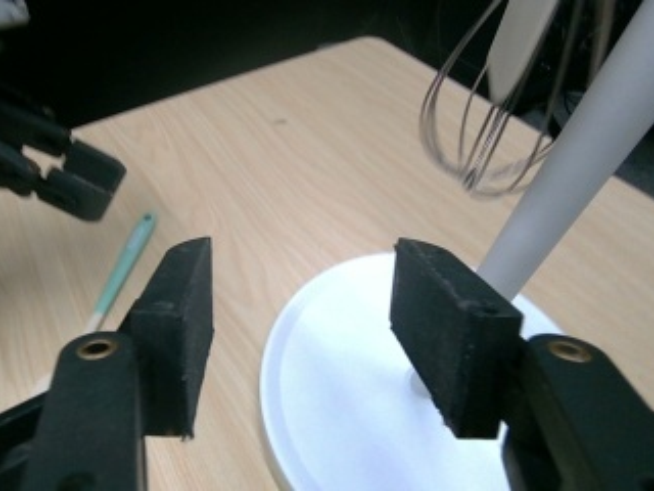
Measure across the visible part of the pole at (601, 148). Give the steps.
Actual span: about 1.9 cm
Edge pixels: (566, 125), (622, 162)
Apparent span = sqrt((622 - 566)^2 + (162 - 125)^2) = 67 px
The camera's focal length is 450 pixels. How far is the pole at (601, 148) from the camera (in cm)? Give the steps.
Distance from the camera = focal length * actual span / apparent span = 450 * 1.9 / 67 = 12.8 cm
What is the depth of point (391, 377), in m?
0.28
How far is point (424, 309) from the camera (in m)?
0.09
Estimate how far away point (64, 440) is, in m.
0.05
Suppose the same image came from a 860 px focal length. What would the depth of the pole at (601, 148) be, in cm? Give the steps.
Distance from the camera = focal length * actual span / apparent span = 860 * 1.9 / 67 = 24.4 cm
